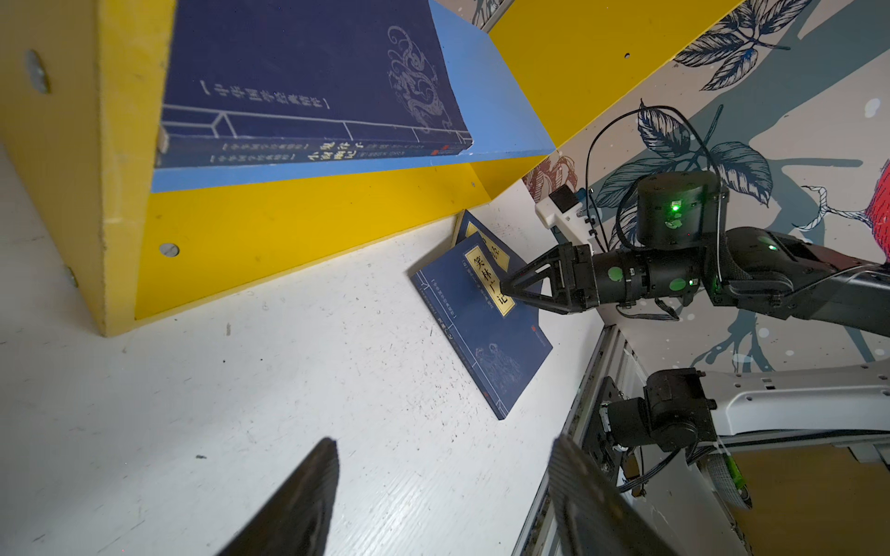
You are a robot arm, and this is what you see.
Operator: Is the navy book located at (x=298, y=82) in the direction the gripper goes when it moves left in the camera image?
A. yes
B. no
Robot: A
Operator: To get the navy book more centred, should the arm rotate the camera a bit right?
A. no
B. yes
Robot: A
